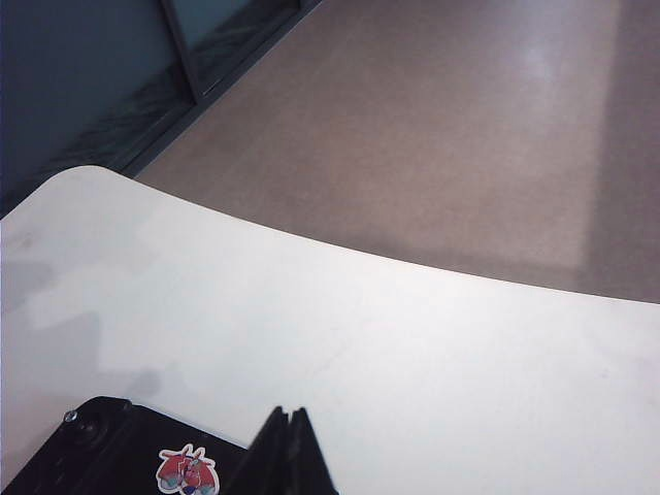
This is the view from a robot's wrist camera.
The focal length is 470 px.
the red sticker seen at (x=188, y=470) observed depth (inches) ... 12.5
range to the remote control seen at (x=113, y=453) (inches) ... 12.7
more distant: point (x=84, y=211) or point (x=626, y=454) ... point (x=84, y=211)
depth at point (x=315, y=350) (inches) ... 15.7
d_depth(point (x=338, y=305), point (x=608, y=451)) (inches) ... 3.9
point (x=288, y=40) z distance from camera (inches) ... 93.3
